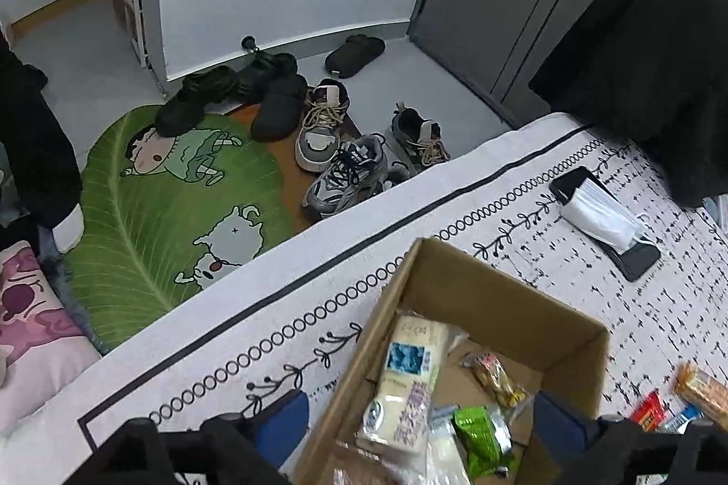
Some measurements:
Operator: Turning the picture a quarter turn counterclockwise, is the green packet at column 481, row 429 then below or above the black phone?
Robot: Below.
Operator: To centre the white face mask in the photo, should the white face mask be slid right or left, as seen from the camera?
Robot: Left.
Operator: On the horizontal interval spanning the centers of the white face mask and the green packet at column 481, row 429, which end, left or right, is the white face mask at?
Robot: Right.
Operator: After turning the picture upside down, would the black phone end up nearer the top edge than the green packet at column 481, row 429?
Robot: No.
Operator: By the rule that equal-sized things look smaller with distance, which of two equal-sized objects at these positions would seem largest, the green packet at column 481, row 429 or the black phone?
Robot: The green packet.
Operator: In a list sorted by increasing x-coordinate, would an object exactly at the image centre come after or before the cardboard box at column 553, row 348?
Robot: Before.
